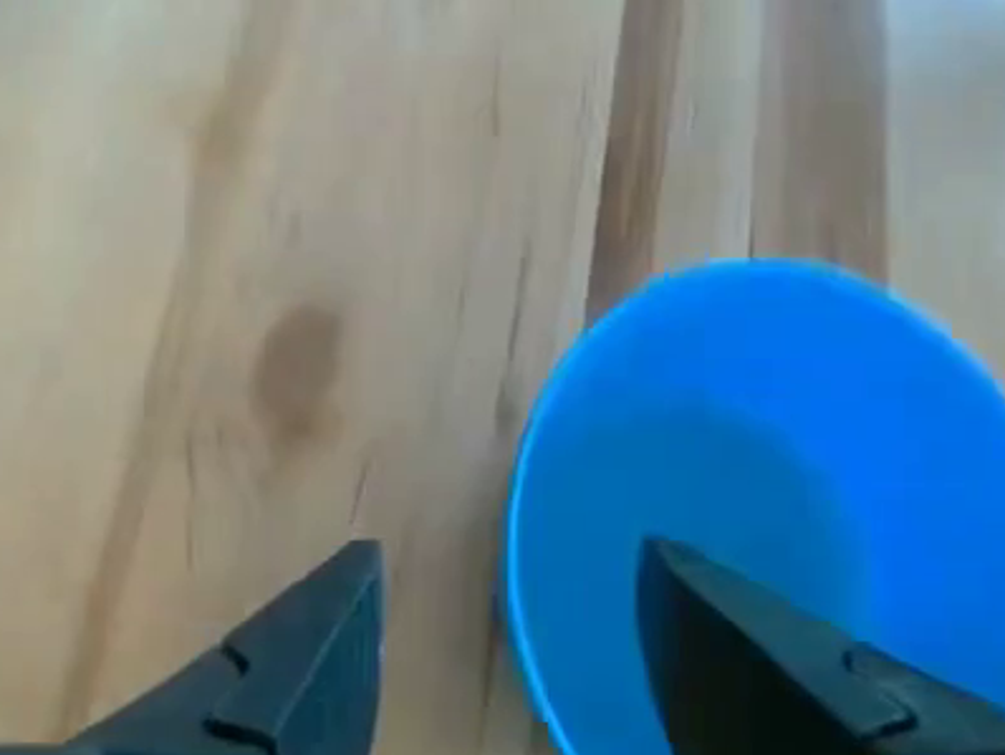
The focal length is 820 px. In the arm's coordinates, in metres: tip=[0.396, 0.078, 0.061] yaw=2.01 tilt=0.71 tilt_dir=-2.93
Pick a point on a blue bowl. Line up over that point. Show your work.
Blue bowl: pixel (771, 425)
Spot straight below the gripper: (433, 622)
Offset right in the image ≈ 0.077 m
Offset up in the image ≈ 0.044 m
Image right, in the arm's axes = (cos(yaw), sin(yaw)) = (cos(2.01), sin(2.01)) = (-0.425, 0.905)
Image up, in the arm's axes = (-sin(yaw), cos(yaw)) = (-0.905, -0.425)
Move = offset right * image right + offset up * image up = 0.077 * (-0.425, 0.905) + 0.044 * (-0.905, -0.425) = (-0.073, 0.051) m
Target = tip + move = (0.396, 0.078) + (-0.073, 0.051) = (0.323, 0.129) m
Length of the move = sqrt((-0.073)^2 + 0.051^2) = 0.089 m
Lined up before moving (within 0.02 m)? 0.089 >= 0.02, so no
